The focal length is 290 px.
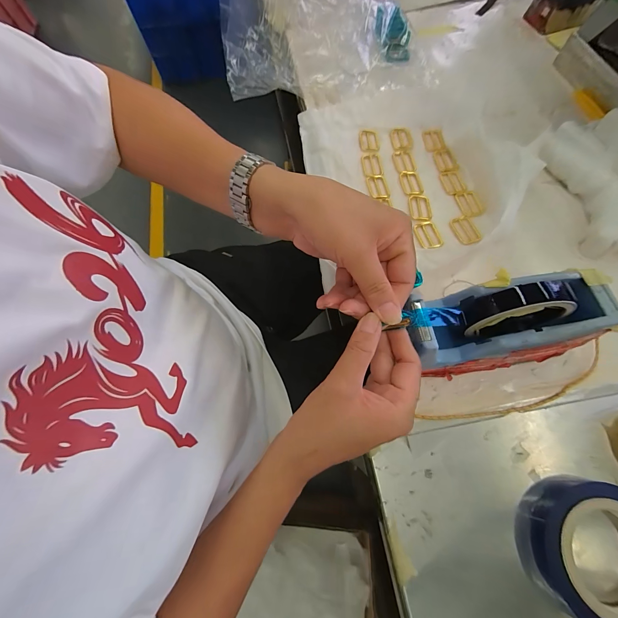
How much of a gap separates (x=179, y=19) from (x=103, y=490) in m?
2.180

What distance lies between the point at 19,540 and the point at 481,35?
0.949 metres

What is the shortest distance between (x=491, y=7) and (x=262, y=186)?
2.592 feet

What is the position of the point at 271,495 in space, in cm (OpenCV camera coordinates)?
(-3.0, 14.8, 23.3)

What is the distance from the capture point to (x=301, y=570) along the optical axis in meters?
0.603

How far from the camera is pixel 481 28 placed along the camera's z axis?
1.994ft

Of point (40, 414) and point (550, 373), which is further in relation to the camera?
point (550, 373)

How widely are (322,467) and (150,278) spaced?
0.213 meters

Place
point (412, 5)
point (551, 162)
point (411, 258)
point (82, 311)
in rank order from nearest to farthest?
point (82, 311), point (411, 258), point (551, 162), point (412, 5)

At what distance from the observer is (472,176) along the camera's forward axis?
437 millimetres

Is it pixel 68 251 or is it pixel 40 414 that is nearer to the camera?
pixel 40 414

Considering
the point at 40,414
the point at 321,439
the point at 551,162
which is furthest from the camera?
the point at 551,162

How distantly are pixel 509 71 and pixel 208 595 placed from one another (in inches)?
32.95

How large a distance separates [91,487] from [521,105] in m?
0.716

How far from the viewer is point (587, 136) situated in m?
0.423

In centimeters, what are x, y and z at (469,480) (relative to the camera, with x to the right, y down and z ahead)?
(16.1, 17.2, 29.3)

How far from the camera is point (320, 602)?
1.883 feet

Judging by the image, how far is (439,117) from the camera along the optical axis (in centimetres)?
48.3

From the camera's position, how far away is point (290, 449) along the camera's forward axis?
223 mm

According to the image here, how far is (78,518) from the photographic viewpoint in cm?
14.6

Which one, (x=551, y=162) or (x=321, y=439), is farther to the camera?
(x=551, y=162)

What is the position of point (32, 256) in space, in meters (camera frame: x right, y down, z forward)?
(-0.159, -0.030, 0.167)

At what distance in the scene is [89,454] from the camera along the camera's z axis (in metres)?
0.167
